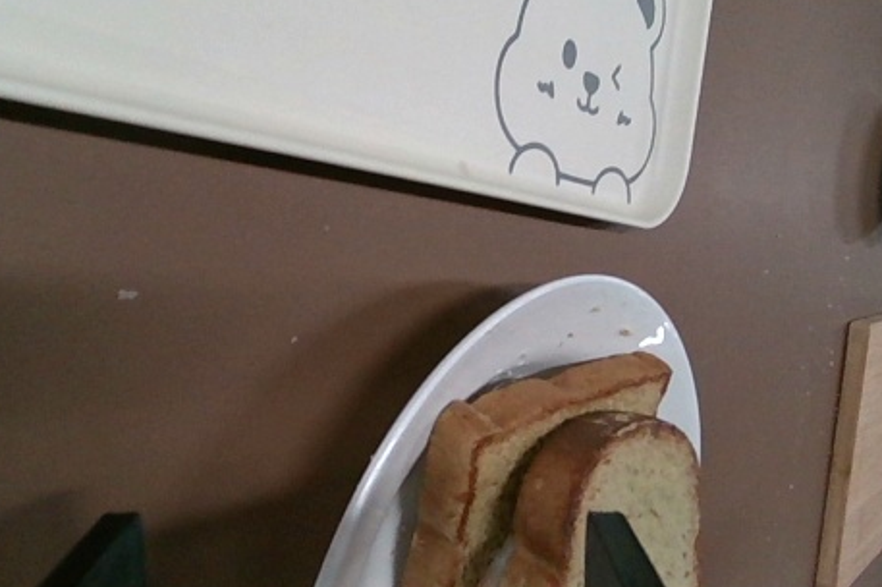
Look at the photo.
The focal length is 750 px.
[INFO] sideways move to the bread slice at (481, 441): 3 cm right
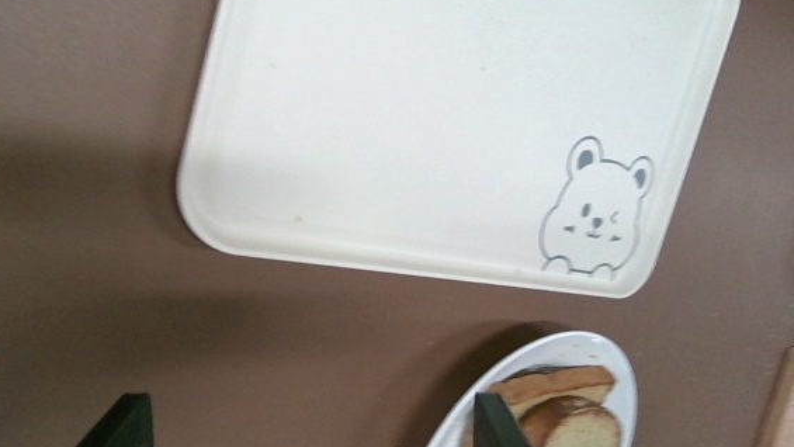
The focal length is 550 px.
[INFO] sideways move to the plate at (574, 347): 17 cm right
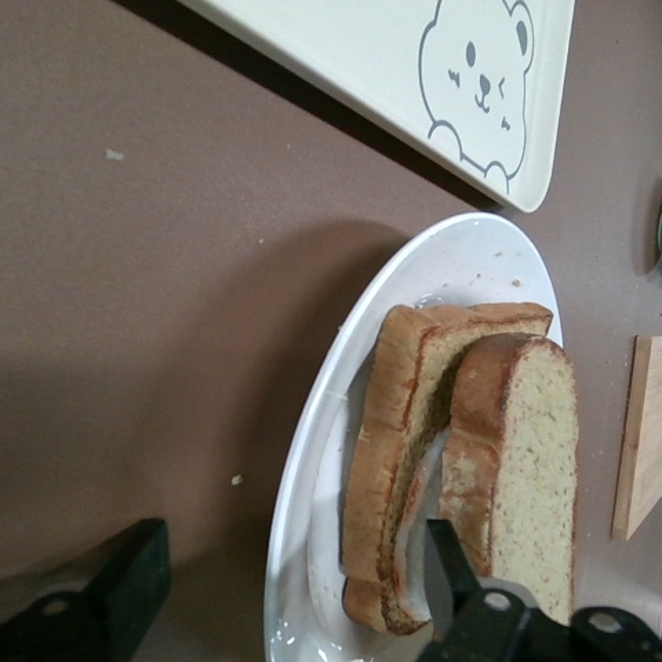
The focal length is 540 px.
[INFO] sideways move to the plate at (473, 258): 7 cm right
